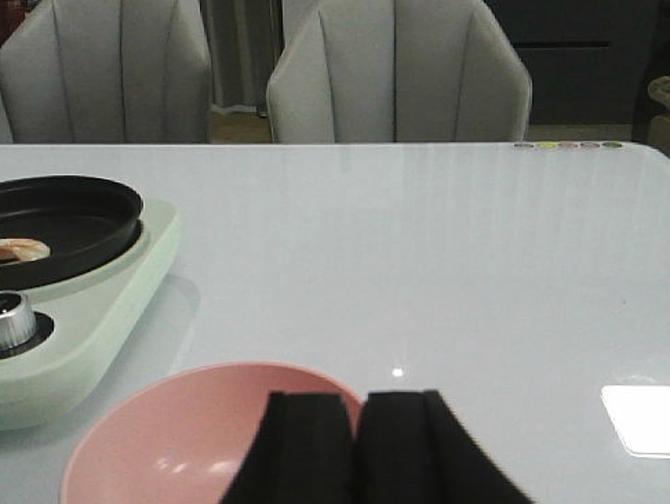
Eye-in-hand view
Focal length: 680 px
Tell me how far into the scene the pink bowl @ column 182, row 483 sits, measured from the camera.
0.339 m
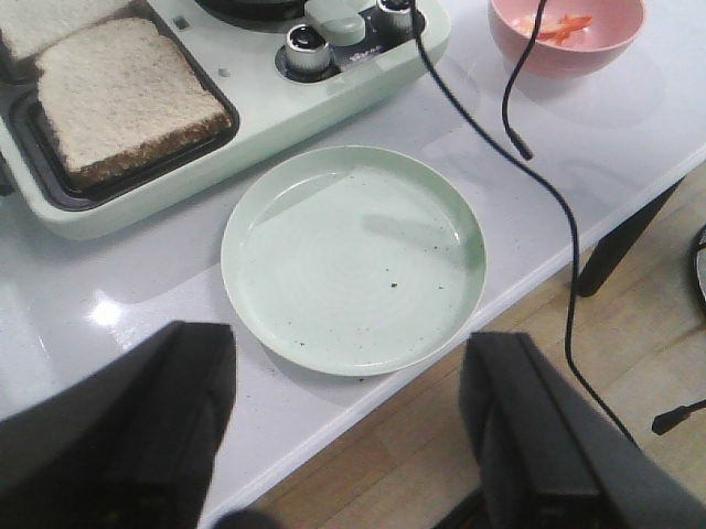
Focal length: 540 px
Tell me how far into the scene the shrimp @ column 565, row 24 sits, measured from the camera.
0.501 m
